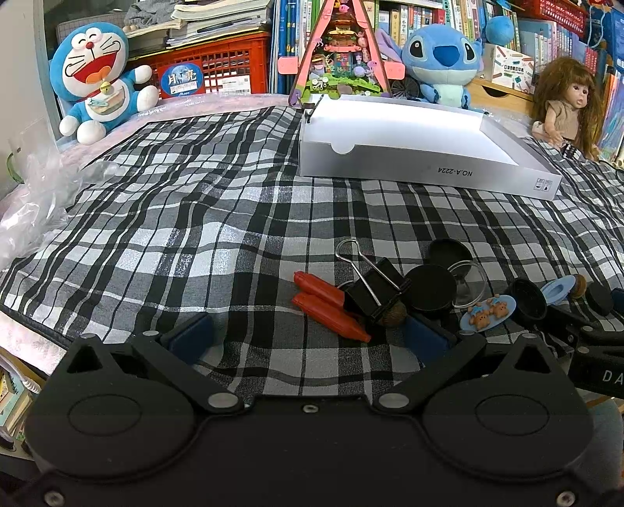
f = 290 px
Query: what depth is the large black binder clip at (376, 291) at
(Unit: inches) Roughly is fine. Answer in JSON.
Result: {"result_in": 6}
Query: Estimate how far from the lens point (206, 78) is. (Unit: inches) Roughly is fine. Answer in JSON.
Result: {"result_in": 20}
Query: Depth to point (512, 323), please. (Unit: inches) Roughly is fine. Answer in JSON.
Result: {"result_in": 6}
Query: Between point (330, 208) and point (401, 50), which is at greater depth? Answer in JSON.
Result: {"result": "point (401, 50)"}
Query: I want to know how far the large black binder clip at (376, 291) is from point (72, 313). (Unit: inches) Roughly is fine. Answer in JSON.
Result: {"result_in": 8}
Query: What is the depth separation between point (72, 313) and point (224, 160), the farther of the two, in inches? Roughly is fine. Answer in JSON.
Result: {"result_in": 6}
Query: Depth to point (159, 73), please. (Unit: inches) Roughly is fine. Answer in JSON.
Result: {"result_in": 19}
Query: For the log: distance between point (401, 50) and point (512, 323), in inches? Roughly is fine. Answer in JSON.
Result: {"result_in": 20}
